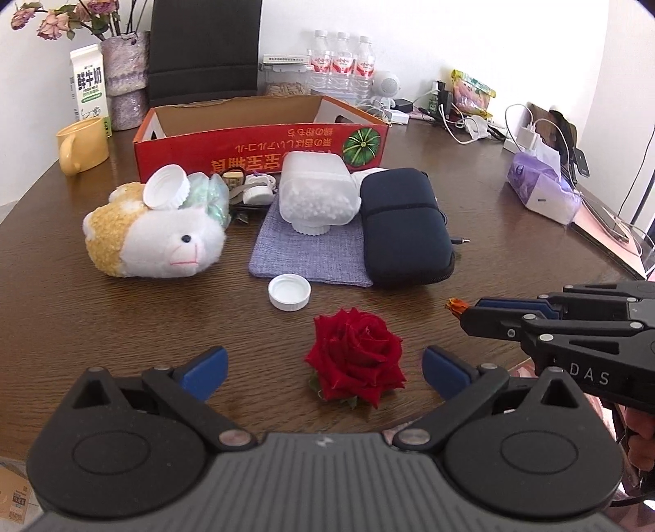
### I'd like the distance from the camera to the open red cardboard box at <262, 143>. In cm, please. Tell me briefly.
I'd estimate 32.8 centimetres.

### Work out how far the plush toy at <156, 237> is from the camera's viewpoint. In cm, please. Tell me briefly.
19.0 centimetres, roughly.

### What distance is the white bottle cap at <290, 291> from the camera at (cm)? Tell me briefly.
21.5 centimetres or so.

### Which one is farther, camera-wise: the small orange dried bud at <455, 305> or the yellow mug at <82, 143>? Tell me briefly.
The yellow mug is the farther one.

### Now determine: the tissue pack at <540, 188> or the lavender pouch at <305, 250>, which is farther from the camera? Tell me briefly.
It's the tissue pack.

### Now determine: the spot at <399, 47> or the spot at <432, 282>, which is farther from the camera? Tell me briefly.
The more distant is the spot at <399, 47>.

